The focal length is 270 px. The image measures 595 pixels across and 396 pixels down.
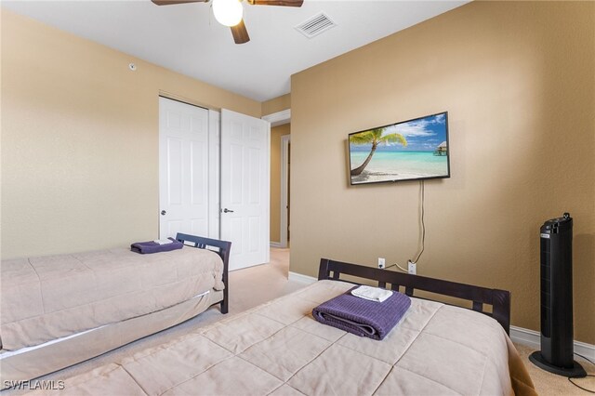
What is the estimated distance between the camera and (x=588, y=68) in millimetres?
1883

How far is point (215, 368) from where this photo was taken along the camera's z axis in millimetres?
877

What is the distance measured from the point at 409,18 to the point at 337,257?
2.54 meters

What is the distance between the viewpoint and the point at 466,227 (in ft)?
7.71

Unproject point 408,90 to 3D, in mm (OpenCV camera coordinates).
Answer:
(1091, -1054, 2697)

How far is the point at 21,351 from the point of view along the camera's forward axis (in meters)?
1.59

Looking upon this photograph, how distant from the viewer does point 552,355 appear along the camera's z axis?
176cm

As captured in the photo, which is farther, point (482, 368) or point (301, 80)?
point (301, 80)

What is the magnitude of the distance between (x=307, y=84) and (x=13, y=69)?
2.91 meters

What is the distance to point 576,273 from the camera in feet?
6.22

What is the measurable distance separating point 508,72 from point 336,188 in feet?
6.06

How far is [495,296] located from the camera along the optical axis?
4.27ft

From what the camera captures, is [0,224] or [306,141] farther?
[306,141]

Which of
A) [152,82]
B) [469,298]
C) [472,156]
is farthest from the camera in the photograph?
[152,82]

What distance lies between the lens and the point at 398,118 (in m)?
2.75

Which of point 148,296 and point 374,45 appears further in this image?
point 374,45

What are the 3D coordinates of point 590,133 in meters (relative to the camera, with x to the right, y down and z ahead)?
(1.99, -0.44, 1.87)

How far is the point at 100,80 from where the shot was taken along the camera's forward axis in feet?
9.79

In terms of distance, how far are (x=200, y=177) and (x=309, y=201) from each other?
160cm

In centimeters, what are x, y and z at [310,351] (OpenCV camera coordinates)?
(5, 55, 98)

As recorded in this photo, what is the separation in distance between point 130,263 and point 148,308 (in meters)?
0.38

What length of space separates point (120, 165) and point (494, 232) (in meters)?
3.76

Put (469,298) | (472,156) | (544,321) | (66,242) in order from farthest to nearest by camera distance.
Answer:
(66,242) → (472,156) → (544,321) → (469,298)
